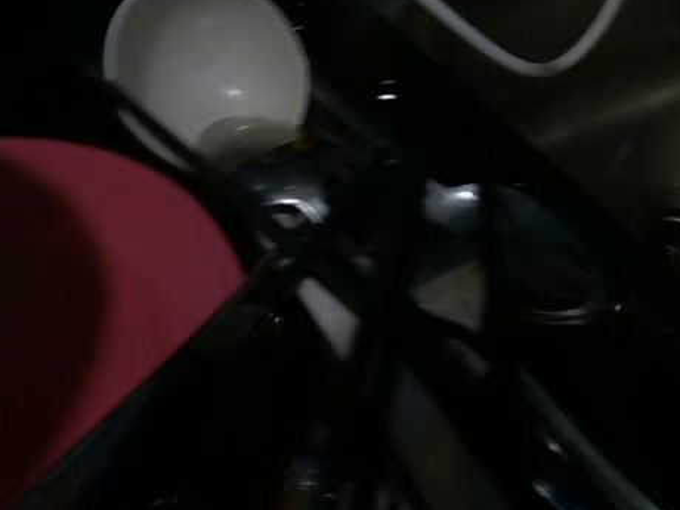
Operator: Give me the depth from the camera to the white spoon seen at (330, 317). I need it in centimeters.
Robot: 17.3cm
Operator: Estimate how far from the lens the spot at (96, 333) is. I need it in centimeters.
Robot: 18.9cm
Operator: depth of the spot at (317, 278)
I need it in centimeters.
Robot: 18.1cm
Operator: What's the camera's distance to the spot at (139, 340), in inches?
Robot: 7.3in
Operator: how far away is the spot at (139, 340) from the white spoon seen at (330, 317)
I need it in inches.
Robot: 2.3in
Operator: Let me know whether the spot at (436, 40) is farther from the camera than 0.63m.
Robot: No
